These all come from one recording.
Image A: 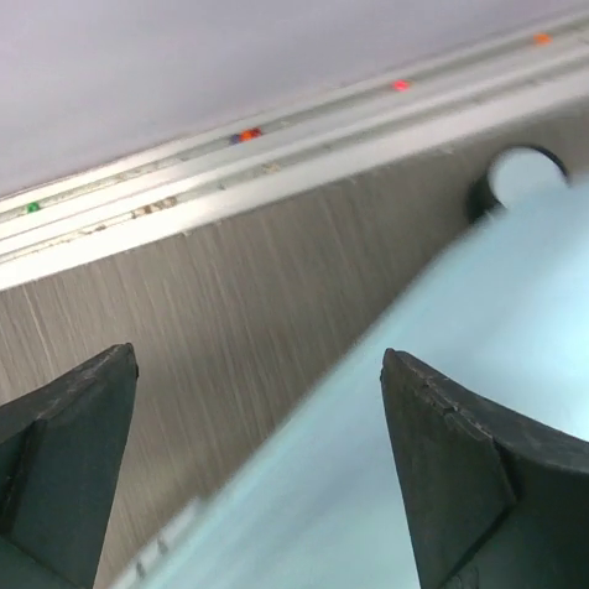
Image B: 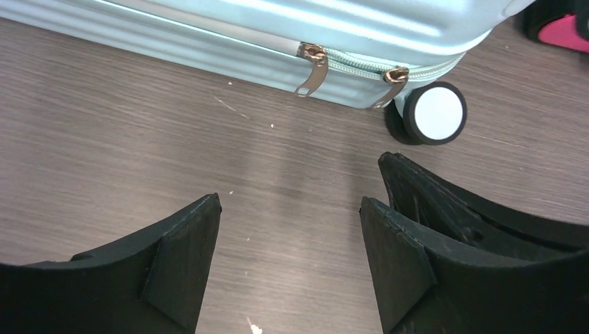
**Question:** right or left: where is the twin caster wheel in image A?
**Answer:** Right.

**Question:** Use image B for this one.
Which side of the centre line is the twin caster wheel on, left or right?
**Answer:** Right.

